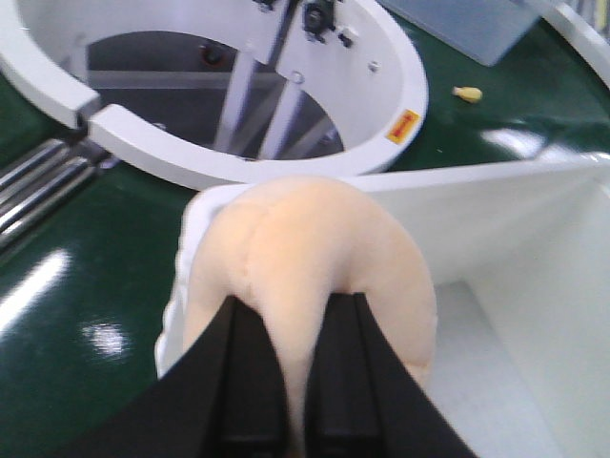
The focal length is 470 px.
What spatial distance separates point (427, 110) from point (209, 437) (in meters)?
0.806

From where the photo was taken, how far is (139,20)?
93.3 centimetres

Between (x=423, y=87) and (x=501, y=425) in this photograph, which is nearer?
(x=501, y=425)

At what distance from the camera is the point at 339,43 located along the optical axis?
93.5 centimetres

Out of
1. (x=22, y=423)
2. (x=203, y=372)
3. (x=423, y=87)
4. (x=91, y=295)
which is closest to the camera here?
(x=203, y=372)

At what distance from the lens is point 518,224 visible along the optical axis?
0.450 metres

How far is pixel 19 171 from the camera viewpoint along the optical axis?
51.8 centimetres

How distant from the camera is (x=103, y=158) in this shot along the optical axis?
0.552 metres

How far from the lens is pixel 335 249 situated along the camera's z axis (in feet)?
0.369

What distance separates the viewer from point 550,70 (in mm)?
961

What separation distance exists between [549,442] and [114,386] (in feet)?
1.359

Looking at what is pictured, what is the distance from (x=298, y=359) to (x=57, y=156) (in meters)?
0.528

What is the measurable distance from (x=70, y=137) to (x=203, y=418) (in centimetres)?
55.5

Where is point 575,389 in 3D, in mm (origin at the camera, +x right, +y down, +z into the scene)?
(269, 173, 451)

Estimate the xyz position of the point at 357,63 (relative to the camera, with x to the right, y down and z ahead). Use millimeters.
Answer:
(125, -283, 915)

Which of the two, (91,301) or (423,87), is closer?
(91,301)

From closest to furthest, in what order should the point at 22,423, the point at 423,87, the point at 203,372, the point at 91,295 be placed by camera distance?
the point at 203,372 → the point at 22,423 → the point at 91,295 → the point at 423,87

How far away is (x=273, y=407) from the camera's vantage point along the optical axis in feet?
0.265

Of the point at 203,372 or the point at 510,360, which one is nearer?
the point at 203,372

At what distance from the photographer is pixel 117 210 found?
520 mm

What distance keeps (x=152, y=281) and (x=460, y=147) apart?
1.777 feet

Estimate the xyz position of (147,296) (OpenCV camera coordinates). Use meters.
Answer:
(-0.147, 0.088, 0.473)

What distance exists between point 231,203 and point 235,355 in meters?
0.046
